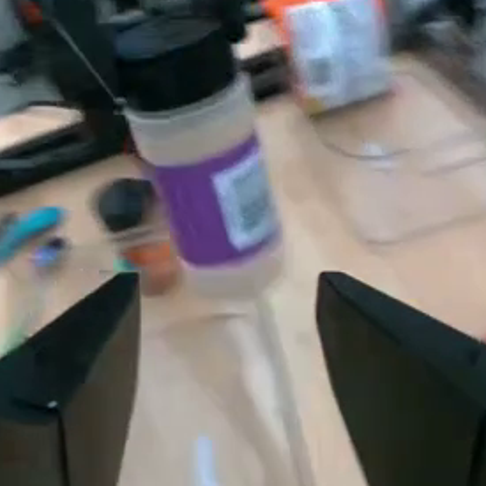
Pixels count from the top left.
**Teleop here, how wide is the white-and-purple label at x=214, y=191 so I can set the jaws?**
4.0 centimeters

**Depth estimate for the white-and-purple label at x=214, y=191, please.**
20.6 centimeters

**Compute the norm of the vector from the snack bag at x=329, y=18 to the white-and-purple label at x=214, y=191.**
41.0 centimeters

